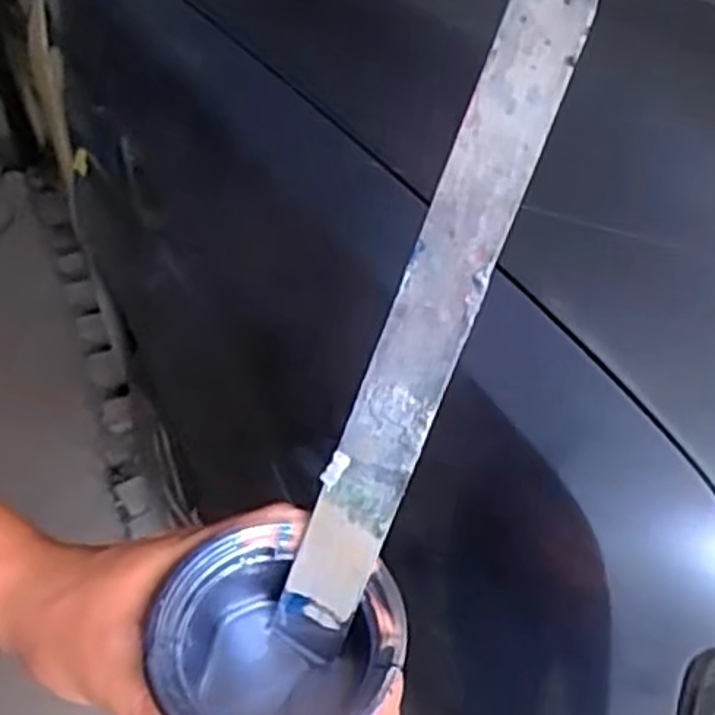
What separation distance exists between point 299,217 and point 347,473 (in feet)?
1.425

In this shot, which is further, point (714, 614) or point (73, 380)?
point (73, 380)

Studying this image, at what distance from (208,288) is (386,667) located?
516 millimetres

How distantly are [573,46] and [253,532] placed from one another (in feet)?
0.747

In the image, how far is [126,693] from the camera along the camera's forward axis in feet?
1.052

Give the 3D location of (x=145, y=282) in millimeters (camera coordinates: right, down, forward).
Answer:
(-200, -72, 814)

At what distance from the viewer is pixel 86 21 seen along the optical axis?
109.1 centimetres

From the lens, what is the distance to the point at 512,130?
304 mm

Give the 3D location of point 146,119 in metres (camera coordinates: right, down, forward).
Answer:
(-0.267, -0.306, 1.078)

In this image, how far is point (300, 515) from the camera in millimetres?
356

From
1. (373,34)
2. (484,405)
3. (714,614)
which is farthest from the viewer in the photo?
(373,34)

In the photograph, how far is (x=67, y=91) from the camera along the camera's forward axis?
1.193m

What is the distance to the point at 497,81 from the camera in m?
0.304

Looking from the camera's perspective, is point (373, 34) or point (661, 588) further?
point (373, 34)

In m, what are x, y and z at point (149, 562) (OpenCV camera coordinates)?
(-0.081, 0.080, 0.345)

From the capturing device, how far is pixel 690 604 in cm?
36.7

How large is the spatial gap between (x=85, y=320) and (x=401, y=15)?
2.067 metres

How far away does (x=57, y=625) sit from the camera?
34.0 centimetres

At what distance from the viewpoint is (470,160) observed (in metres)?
0.311

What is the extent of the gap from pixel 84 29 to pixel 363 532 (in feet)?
3.240

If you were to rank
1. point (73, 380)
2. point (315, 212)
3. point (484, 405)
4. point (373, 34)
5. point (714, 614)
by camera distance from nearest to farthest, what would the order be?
1. point (714, 614)
2. point (484, 405)
3. point (373, 34)
4. point (315, 212)
5. point (73, 380)

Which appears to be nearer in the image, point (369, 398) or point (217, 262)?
point (369, 398)

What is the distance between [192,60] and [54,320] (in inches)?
73.55
